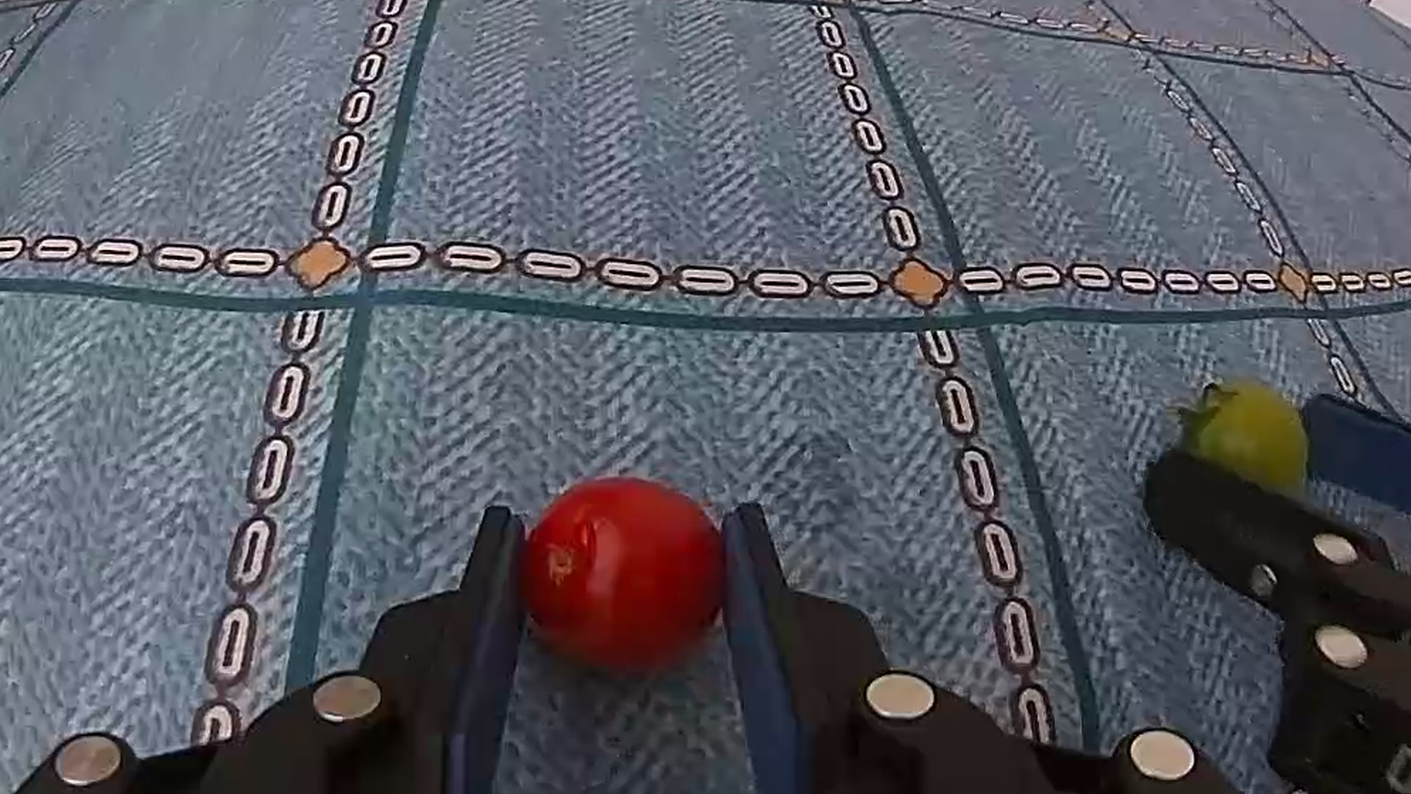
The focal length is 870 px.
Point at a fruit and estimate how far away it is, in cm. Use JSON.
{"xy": [619, 566], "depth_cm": 11.0}
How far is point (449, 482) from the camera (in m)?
0.139
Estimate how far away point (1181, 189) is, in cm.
21.3
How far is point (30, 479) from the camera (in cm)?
12.8
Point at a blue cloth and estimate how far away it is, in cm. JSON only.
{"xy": [224, 226], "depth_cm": 17.3}
